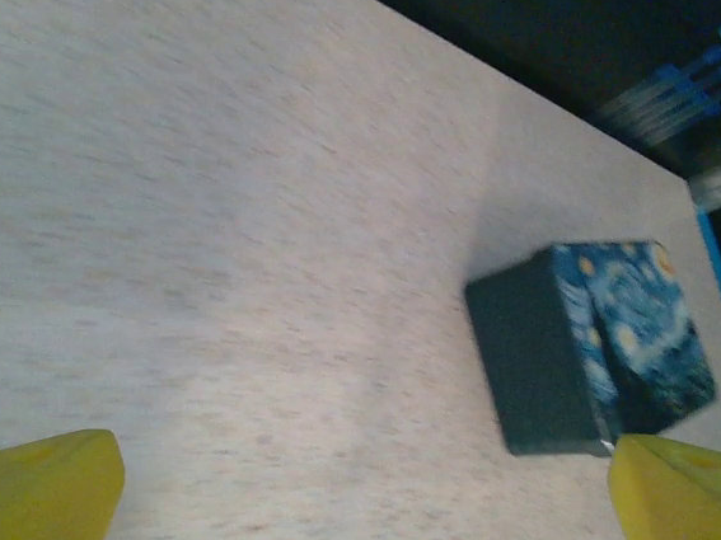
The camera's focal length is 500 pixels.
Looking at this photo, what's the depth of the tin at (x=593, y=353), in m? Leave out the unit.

0.290

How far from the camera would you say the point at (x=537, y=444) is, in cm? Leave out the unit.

30.8

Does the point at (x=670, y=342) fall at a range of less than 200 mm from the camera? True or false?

False

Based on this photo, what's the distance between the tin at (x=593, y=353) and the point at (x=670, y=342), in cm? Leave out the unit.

10.7

